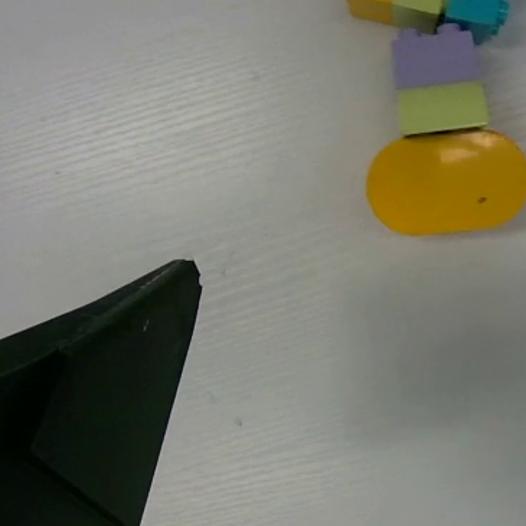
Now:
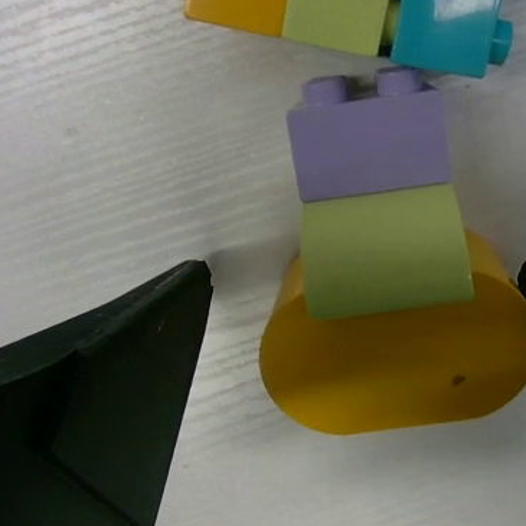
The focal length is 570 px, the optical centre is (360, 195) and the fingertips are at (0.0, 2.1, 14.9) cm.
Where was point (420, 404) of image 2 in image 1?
[458, 215]
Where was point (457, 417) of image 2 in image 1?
[480, 226]
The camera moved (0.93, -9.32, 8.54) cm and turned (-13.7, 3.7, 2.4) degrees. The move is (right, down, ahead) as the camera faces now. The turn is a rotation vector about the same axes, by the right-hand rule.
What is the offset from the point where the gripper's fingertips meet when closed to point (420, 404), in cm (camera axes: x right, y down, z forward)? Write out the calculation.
In image 1: (458, 215)
Lens distortion: small
Without the rotation = (458, 215) rotated by (13.7, -3.7, -2.4) degrees = (420, 74)
Shift in y = 74 - 404 = -330 px
Pixels from centre = 74 - 195 = -121 px
Depth = (focal length * move down - pixels from centre * move ahead) / shift = (570 * (-9.32) - (-121) * 8.54) / (-330) = (-5312.4 - (-1033.34)) / (-330) = -4279.06 / (-330) = 13.0 cm
Right of the camera = (x - centre x) * depth / focal length = (420 - 360) * 13.0 / 570 = 1.4 cm
Down from the camera = (y - centre y) * depth / focal length = (404 - 195) * 13.0 / 570 = 4.8 cm
Offset = (right, down, depth) - fingertips = (1.4, 4.8, 13.0) - (0.0, 2.1, 14.9) = (1.4, 2.7, -1.9) cm
Is that point where the fingertips would close? maybe
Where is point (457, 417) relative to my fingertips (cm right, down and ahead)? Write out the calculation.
In image 1: (480, 226)
Lens distortion: small
Without the rotation = (480, 226) rotated by (13.7, -3.7, -2.4) degrees = (442, 85)
Shift in y = 85 - 417 = -332 px
Pixels from centre = 85 - 195 = -110 px
Depth = (focal length * move down - pixels from centre * move ahead) / shift = (570 * (-9.32) - (-110) * 8.54) / (-332) = (-5312.4 - (-939.4)) / (-332) = -4373 / (-332) = 13.2 cm
Right of the camera = (x - centre x) * depth / focal length = (457 - 360) * 13.2 / 570 = 2.2 cm
Down from the camera = (y - centre y) * depth / focal length = (417 - 195) * 13.2 / 570 = 5.1 cm
Offset = (right, down, depth) - fingertips = (2.2, 5.1, 13.2) - (0.0, 2.1, 14.9) = (2.2, 3.0, -1.7) cm
Is that point where the fingertips would close? maybe
